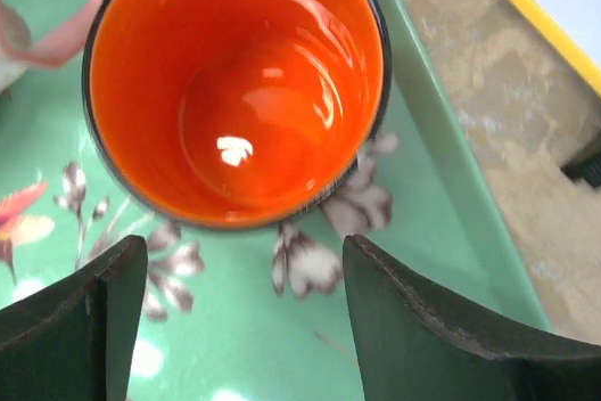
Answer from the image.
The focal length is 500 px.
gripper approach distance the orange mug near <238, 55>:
7 centimeters
